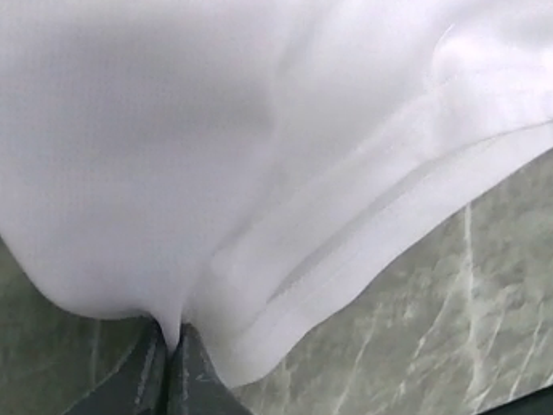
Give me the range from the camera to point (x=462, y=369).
8.8 inches
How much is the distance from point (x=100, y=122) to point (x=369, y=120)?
2.8 inches
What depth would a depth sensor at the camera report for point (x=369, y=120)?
6.6 inches
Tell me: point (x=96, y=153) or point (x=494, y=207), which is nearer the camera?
Point (x=96, y=153)
